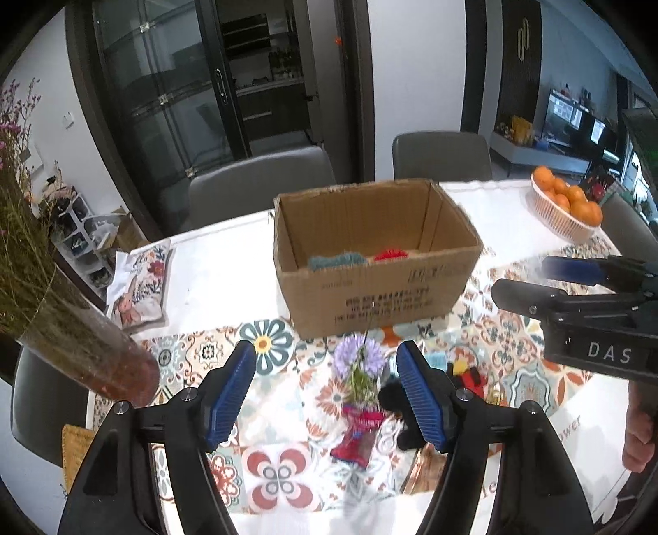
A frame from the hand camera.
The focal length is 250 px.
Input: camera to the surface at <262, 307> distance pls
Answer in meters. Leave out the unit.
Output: 0.406
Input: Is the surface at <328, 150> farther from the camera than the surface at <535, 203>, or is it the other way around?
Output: surface at <328, 150>
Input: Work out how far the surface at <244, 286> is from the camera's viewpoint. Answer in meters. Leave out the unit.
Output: 0.437
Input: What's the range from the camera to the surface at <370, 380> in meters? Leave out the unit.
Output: 0.285
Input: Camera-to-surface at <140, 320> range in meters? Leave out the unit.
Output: 0.379
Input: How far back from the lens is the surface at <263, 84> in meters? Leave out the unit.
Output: 2.279
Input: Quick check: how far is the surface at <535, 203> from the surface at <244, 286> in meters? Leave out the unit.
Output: 0.748
